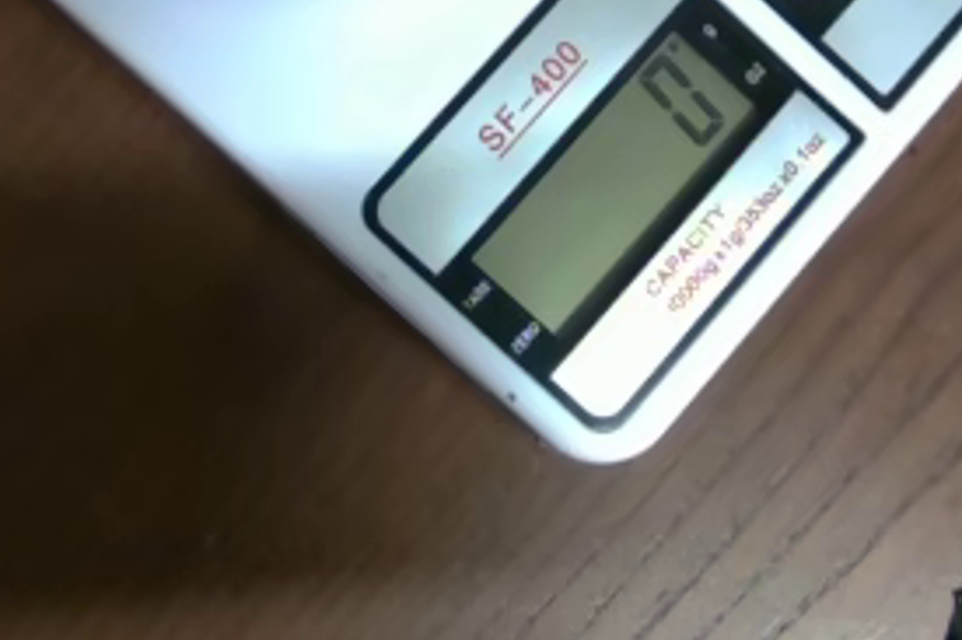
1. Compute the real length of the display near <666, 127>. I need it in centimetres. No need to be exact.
5cm
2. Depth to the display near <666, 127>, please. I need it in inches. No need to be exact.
7in
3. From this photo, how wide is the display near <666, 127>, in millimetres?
18mm
